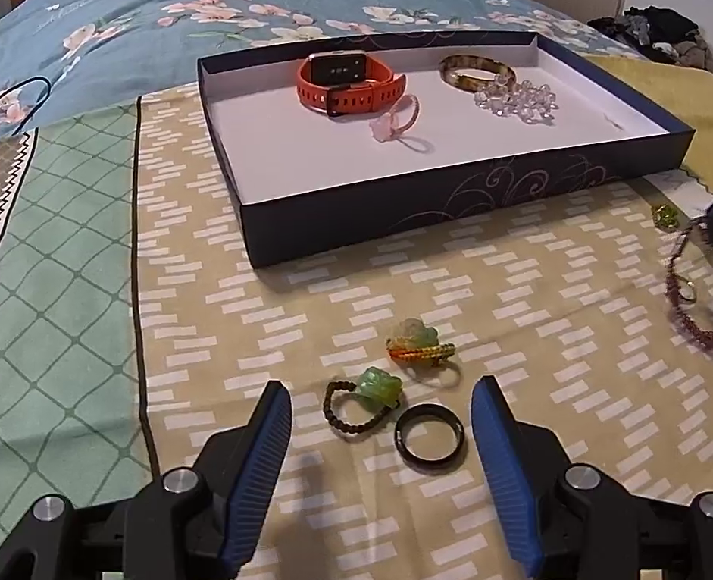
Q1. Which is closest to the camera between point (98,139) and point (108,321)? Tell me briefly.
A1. Point (108,321), I think.

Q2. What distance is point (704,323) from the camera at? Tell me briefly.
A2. 17.2 cm.

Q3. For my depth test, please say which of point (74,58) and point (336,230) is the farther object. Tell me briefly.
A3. Point (74,58) is more distant.

